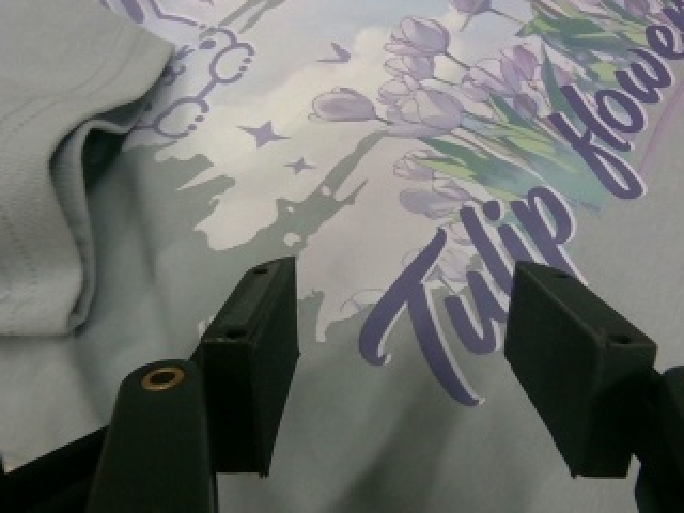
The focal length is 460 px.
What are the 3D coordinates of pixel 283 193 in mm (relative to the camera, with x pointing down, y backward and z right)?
(-20, -148, -19)

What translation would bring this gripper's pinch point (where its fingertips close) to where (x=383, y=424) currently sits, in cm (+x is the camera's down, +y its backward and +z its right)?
(3.7, -0.6, -0.3)

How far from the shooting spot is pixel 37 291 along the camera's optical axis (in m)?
0.124

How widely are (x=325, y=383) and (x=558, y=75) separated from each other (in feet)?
0.456

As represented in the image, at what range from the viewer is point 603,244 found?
0.457ft

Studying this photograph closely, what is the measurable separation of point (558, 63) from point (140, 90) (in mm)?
150

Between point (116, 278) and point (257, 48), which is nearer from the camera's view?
point (116, 278)

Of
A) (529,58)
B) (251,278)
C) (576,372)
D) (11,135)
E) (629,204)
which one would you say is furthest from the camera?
(529,58)

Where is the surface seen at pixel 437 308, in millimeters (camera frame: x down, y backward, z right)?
(15, -132, 27)

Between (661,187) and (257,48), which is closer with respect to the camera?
(661,187)

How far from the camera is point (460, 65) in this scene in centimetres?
17.1

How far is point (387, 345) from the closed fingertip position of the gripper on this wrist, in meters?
0.024

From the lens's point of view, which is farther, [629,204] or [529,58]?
[529,58]

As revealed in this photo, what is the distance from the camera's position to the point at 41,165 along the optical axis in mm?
113

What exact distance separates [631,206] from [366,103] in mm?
94

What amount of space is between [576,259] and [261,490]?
109mm

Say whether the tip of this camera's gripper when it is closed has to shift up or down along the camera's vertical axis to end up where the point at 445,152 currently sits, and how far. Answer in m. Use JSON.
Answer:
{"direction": "up", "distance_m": 0.041}

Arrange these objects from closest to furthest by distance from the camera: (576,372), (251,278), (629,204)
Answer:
(576,372)
(251,278)
(629,204)

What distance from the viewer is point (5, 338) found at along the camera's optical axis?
132 mm

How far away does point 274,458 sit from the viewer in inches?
4.56

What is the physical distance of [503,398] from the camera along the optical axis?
0.120 m

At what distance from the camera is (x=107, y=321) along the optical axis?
0.436ft

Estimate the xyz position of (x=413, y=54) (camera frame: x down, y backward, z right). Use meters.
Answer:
(-0.076, -0.174, 0.027)

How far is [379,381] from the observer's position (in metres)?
0.123

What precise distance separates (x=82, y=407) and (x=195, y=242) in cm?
5.4

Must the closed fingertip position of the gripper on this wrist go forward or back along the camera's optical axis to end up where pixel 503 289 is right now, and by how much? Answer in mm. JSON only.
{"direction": "forward", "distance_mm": 22}

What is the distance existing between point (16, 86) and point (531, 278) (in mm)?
165
